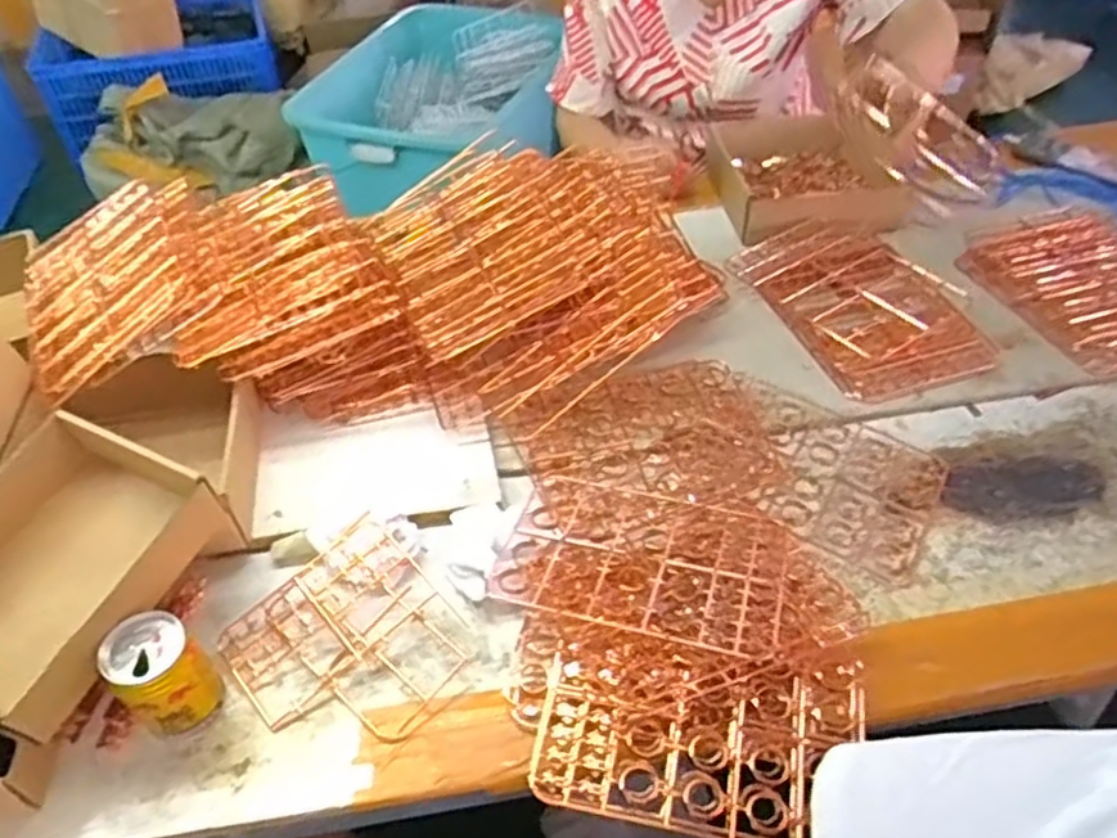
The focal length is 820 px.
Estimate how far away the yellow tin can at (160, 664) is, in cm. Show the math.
Edge pixels: (120, 621), (198, 724)
Actual span ≈ 9.8 cm
Apparent span = √((198 - 120)² + (724 - 621)²) = 129 px
Depth = focal length × actual span / apparent span = 820 × 9.8 / 129 = 62.3 cm
